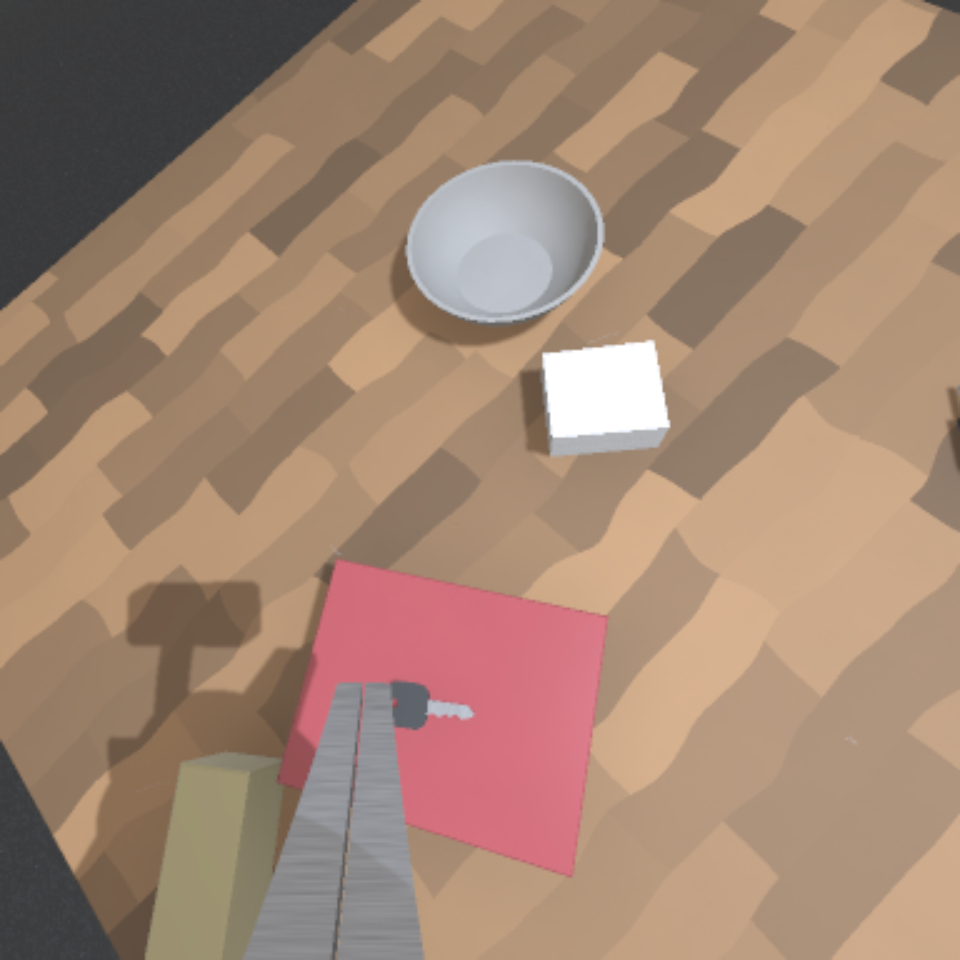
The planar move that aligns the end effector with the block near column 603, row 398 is 11.1 cm to the right and 4.6 cm up.
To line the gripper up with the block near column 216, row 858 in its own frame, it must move 12.8 cm down.
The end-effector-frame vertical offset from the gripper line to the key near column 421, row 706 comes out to 7.6 cm down.
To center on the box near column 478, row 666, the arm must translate right.
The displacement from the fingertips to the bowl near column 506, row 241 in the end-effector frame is 7.3 cm to the right, 12.6 cm up and 26.8 cm forward.
